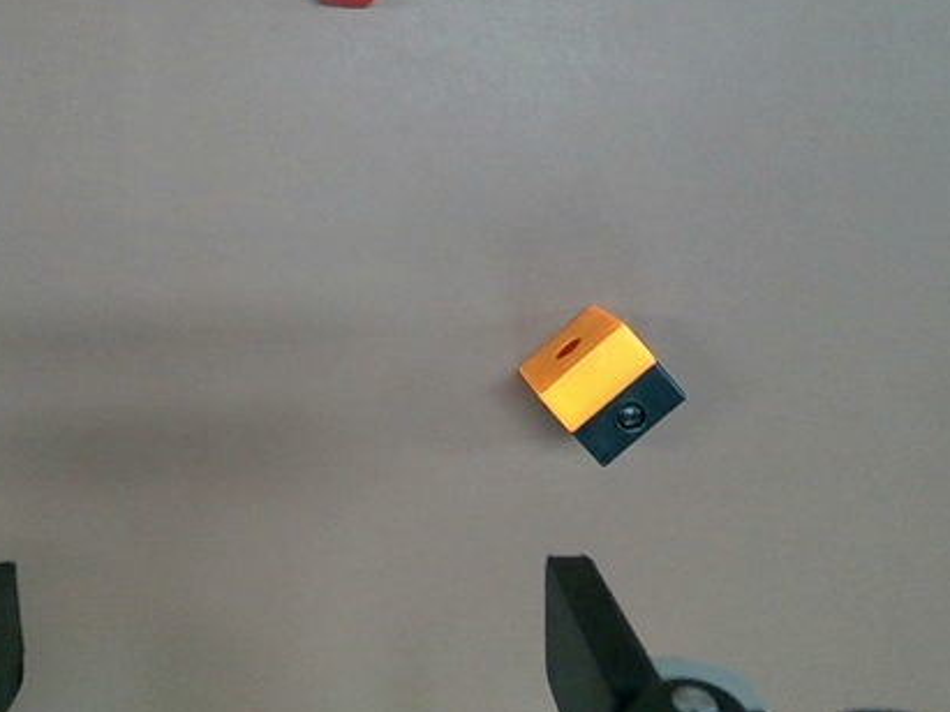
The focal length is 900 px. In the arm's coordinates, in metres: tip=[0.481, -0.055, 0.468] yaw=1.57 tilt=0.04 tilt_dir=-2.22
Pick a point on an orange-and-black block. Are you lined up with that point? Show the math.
Orange-and-black block: pixel (597, 373)
Going straight down, the gripper lands at: (343, 271)
Error right in the image ~ 0.164 m
Error up in the image ~ -0.060 m
Image right, in the arm's axes = (cos(yaw), sin(yaw)) = (cos(1.57), sin(1.57)) = (0.001, 1.000)
Image up, in the arm's axes = (-sin(yaw), cos(yaw)) = (-1.000, 0.001)
Move = error right * image right + error up * image up = 0.164 * (0.001, 1.000) + (-0.060) * (-1.000, 0.001) = (0.060, 0.164) m
Target = tip + move = (0.481, -0.055) + (0.060, 0.164) = (0.541, 0.109) m
Distance to move = sqrt(0.060**2 + 0.164**2) = 0.175 m
Lined up (within 0.02 m)? 0.175 >= 0.02, so no
